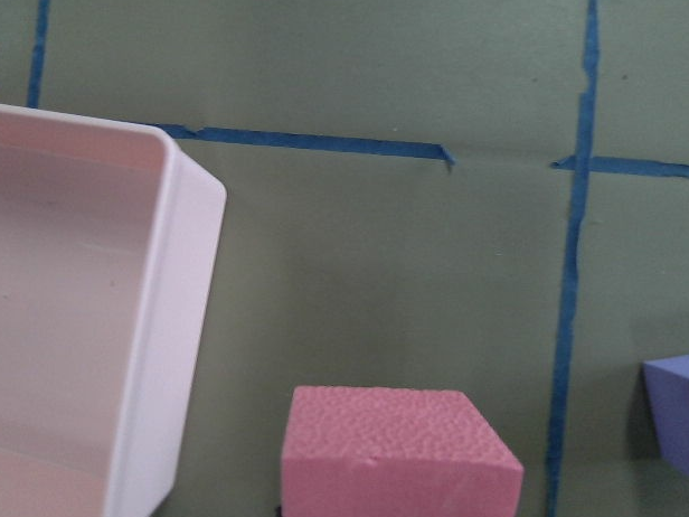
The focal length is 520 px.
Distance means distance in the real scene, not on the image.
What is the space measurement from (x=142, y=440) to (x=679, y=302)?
0.334m

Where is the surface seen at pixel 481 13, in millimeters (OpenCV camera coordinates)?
(92, -165, 347)

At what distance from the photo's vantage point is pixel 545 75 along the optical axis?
1.114 feet

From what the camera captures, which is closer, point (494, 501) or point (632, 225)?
point (494, 501)

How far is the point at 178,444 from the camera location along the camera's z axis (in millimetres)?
358

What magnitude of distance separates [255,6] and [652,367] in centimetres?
35.7

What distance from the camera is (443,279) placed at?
0.344 meters

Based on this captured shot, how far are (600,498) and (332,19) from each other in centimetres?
36.3

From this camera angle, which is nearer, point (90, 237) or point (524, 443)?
point (524, 443)

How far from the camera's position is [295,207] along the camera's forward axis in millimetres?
360

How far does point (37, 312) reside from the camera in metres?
0.382

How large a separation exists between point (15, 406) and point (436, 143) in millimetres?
360

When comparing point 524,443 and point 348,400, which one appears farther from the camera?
point 524,443

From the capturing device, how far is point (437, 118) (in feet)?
1.143

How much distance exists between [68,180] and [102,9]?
132mm

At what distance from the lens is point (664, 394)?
0.303 metres

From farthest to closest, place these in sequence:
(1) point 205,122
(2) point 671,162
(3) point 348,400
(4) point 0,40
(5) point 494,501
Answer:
1. (4) point 0,40
2. (1) point 205,122
3. (2) point 671,162
4. (3) point 348,400
5. (5) point 494,501

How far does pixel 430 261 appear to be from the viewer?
345mm

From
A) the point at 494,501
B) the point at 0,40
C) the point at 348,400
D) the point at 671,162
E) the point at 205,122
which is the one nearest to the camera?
the point at 494,501

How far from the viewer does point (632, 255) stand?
32.8cm

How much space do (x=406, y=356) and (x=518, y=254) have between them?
0.326ft

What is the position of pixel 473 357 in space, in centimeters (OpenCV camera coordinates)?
(8.5, 6.5, 33.9)

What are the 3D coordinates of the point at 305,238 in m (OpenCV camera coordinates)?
(-0.027, -0.014, 0.358)
